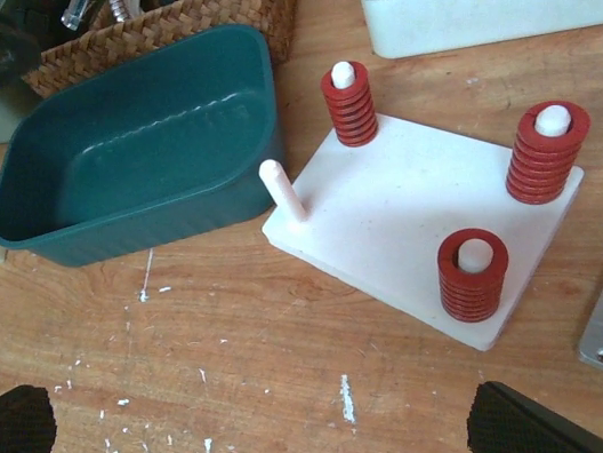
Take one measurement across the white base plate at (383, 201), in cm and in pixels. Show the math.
True span: about 16.0 cm
Edges: (317, 151), (538, 264)
Span in the image = sqrt((538 - 317)^2 + (264 - 151)^2) = 248 px
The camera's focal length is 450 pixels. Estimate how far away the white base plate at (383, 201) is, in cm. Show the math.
Distance from the camera = focal length * true span / span in the image = 450 * 16.0 / 248 = 29.0 cm
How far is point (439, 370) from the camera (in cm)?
24.5
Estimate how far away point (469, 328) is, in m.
0.235
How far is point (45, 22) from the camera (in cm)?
40.3
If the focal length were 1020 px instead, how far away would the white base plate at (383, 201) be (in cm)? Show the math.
Distance from the camera = focal length * true span / span in the image = 1020 * 16.0 / 248 = 65.8 cm
